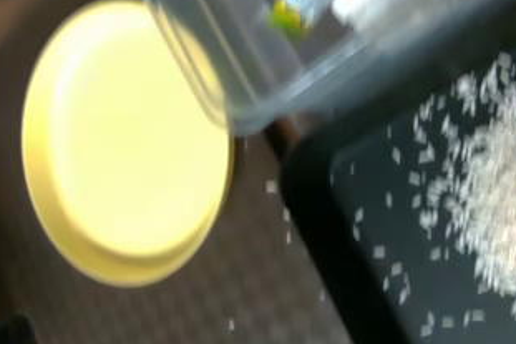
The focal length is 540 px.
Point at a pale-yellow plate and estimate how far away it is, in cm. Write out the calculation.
Position in the image: (125, 148)
Opposite edges: (46, 43), (186, 260)
Span in the image = sqrt((186 - 46)^2 + (260 - 43)^2) = 258 px
True span: about 18.3 cm
Distance = focal length * true span / span in the image = 540 * 18.3 / 258 = 38.3 cm
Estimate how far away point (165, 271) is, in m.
0.350
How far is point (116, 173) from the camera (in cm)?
37.7
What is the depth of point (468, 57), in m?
0.258
